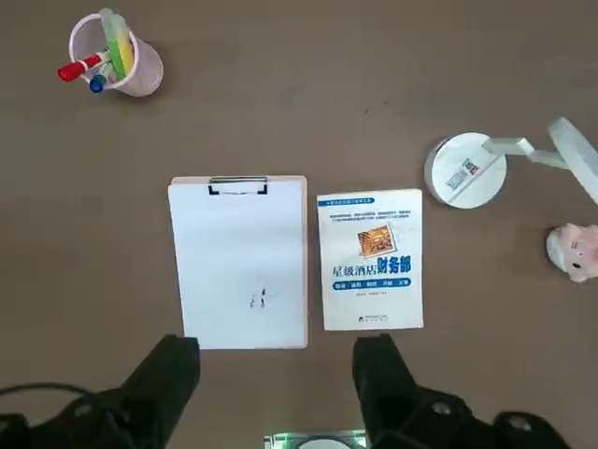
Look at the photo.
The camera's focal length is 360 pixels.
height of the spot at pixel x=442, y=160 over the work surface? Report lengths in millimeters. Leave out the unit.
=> 34
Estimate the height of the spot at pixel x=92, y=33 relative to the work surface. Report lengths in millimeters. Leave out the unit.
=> 73
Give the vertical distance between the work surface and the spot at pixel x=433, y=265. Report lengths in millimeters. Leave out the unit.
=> 0
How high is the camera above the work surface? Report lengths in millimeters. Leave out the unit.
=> 598
